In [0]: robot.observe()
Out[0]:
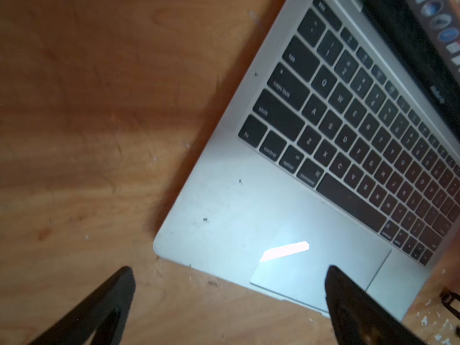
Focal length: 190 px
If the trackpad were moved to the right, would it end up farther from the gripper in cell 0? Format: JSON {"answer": true}
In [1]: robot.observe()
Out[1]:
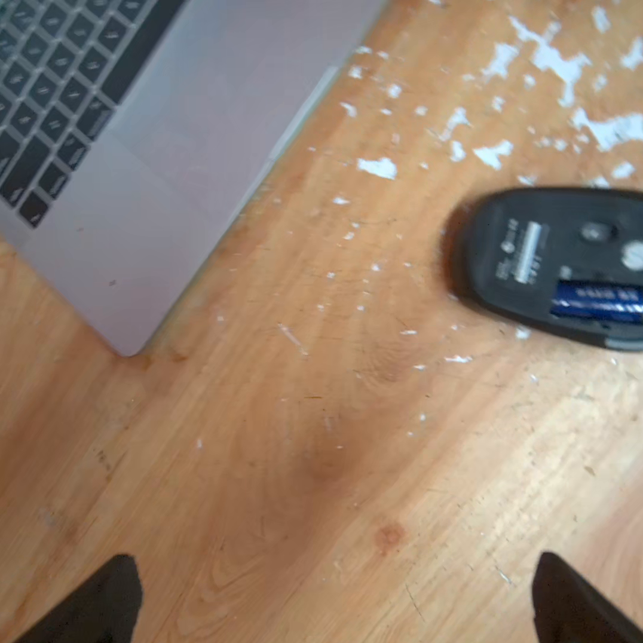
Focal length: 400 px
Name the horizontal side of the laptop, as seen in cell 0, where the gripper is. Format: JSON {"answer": "left"}
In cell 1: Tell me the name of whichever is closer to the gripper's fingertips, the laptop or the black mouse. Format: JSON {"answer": "black mouse"}
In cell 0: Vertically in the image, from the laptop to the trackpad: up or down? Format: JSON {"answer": "down"}
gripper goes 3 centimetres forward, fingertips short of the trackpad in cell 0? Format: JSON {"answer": true}
